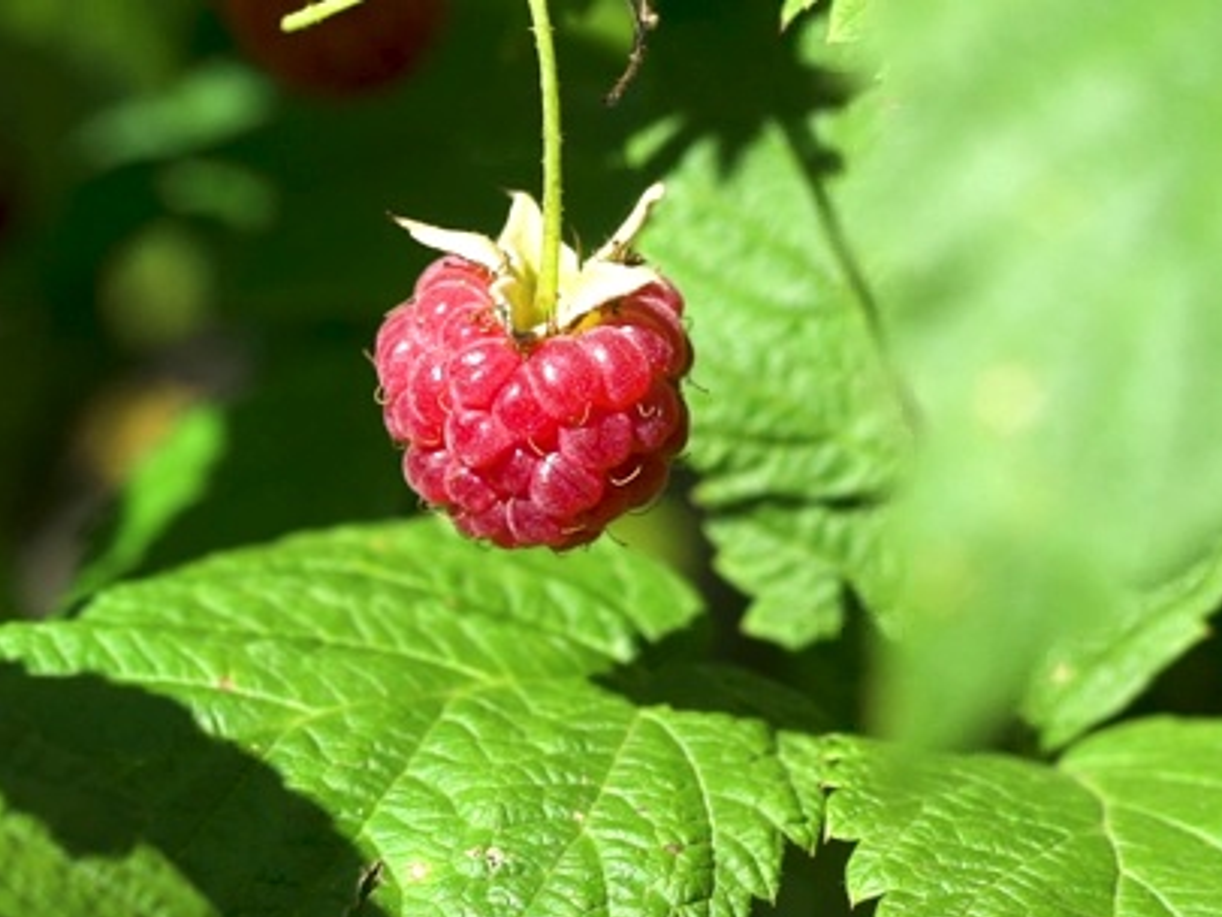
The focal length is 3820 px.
How far off is point (1214, 73) from the green leaf seen at (782, 390)?
A: 16.8 cm
B: 5.3 cm
C: 3.0 cm
D: 9.5 cm
=> D
Could you work out the distance between point (719, 92) and the ripe red raspberry seen at (535, 387)?
A: 9.6 cm
B: 6.2 cm
C: 2.6 cm
D: 4.1 cm
=> D
Okay, the green leaf seen at (782, 390) versus the ripe red raspberry seen at (535, 387): which one's closer to the camera?
A: the ripe red raspberry
B: the green leaf
=> A
Tell me whether point (1214, 73) is closer to the camera than point (719, 92).
A: Yes
B: No
=> A
